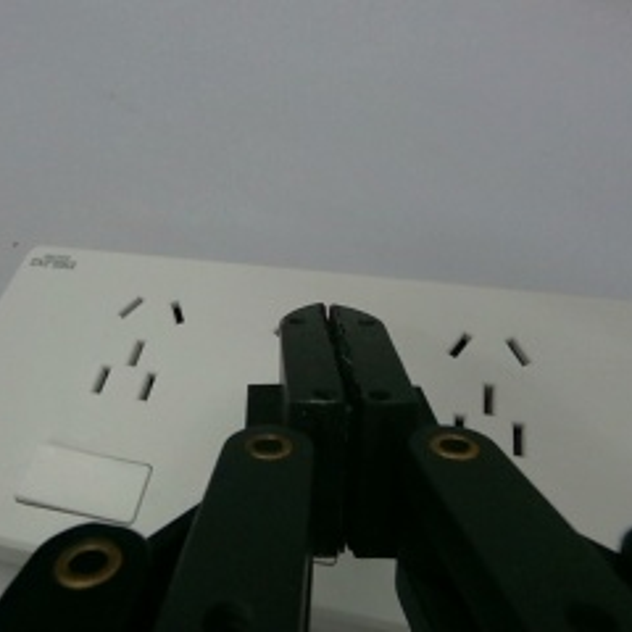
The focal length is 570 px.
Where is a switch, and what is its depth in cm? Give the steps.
Pixel: (82, 480)
Edges: (76, 515), (89, 453)
Size in the image = √((89 - 76)² + (515 - 453)²) = 63 px
True size ≈ 1.4 cm
Distance = focal length × true size / size in the image = 570 × 1.4 / 63 = 12.7 cm
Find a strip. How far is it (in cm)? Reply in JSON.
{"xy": [117, 396], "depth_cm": 14.2}
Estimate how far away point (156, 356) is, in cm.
14.8
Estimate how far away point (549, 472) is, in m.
0.121
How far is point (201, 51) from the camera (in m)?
0.284
